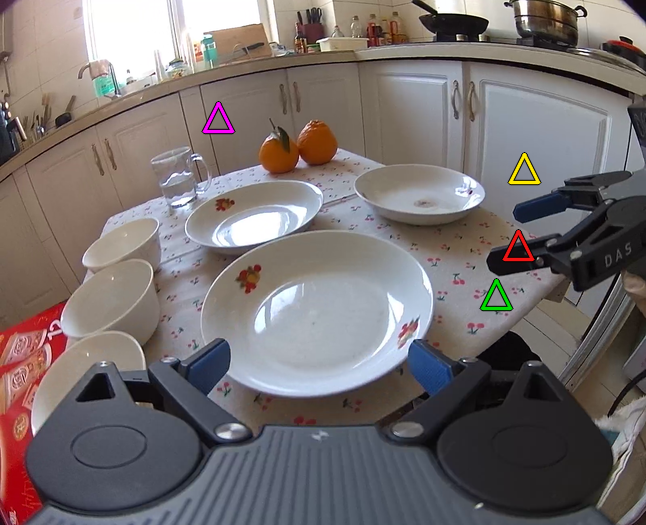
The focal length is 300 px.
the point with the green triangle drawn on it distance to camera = 0.24 m.
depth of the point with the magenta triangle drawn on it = 1.08 m.
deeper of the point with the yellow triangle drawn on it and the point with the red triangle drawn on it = The point with the yellow triangle drawn on it.
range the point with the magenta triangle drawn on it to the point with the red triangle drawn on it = 1.24 m.
